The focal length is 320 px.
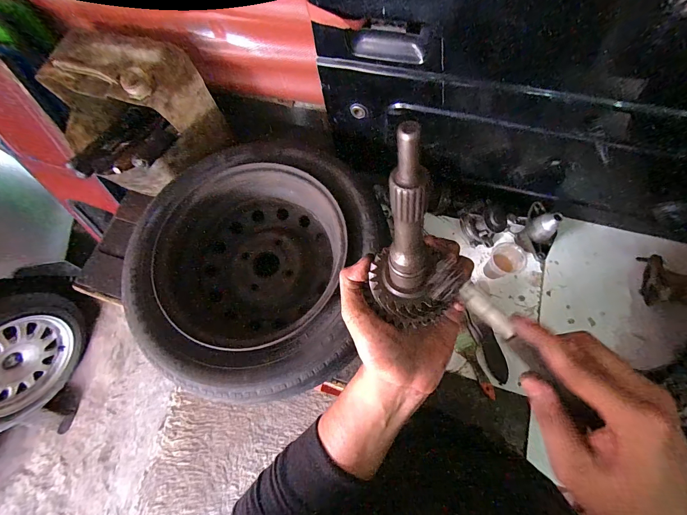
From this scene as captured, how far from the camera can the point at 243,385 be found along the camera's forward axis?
0.542 m

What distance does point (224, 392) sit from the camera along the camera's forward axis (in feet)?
1.785

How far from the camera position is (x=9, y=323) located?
48.33 inches

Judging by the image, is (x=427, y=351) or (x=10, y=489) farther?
(x=10, y=489)

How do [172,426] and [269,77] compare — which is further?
[172,426]

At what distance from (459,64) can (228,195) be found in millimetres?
519

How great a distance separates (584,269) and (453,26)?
58.6cm

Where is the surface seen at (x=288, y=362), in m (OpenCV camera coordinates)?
(-0.095, 0.182, 0.556)

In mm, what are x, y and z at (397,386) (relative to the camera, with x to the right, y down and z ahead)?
(41, 100, 247)

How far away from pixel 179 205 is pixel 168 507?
3.889 ft

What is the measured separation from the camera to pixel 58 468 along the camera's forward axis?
1.361 meters

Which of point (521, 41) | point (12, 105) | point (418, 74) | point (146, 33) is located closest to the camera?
point (521, 41)

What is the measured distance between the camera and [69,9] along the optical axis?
0.715 meters

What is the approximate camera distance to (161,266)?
2.088 feet

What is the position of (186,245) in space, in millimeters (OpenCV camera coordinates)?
(-332, -24, 673)

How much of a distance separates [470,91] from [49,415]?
200.2 centimetres

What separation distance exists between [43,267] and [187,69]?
124.9 centimetres

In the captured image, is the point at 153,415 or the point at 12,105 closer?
the point at 12,105

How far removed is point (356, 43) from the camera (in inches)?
20.57

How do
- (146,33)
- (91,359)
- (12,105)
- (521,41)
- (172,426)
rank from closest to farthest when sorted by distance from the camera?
(521,41)
(146,33)
(12,105)
(172,426)
(91,359)

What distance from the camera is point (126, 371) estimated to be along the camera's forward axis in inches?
58.13

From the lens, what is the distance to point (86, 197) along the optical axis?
111.5 cm

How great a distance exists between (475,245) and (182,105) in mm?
725
